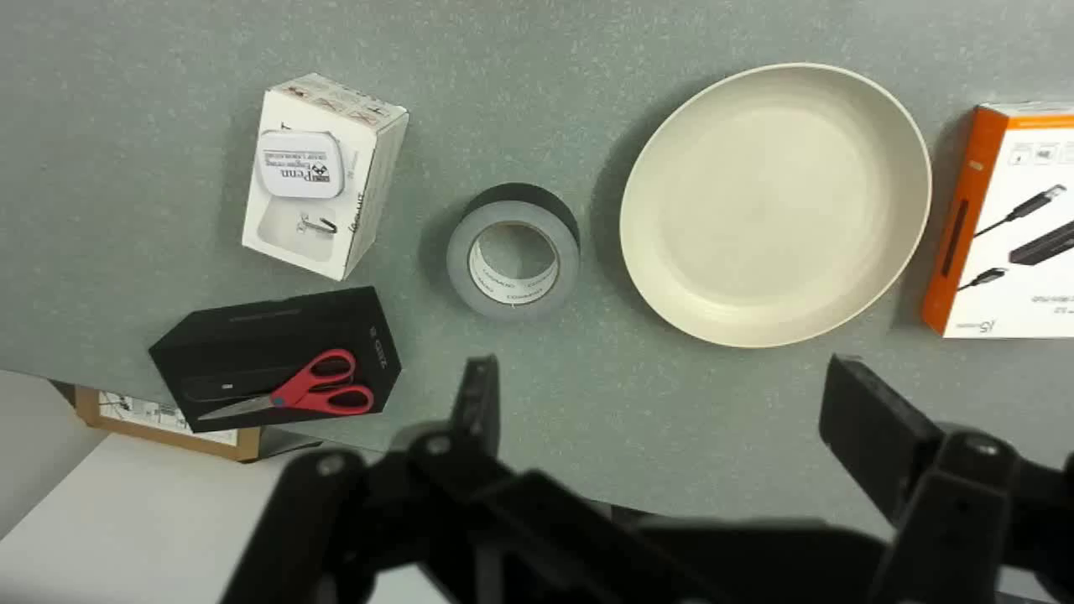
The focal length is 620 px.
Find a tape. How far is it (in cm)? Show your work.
Pixel: (516, 204)
Endpoints: (513, 183), (513, 319)
Size in pixels = 319 - 183 = 136 px
Real size ≈ 12.3 cm
Depth = focal length × real size / size in pixels = 620 × 12.3 / 136 = 56.1 cm
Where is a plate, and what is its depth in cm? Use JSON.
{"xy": [777, 194], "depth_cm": 54.0}
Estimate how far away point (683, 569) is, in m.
0.076
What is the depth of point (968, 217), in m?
0.508
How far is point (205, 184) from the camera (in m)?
0.577
